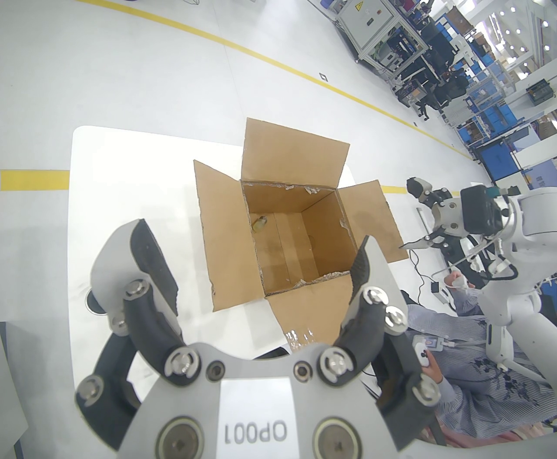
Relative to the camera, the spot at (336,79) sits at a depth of 3002 millimetres.
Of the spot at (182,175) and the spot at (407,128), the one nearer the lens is the spot at (182,175).
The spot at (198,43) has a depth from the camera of 1712 millimetres.
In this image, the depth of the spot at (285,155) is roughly 452 millimetres.
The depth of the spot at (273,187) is 480 millimetres.
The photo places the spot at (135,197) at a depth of 463 millimetres.
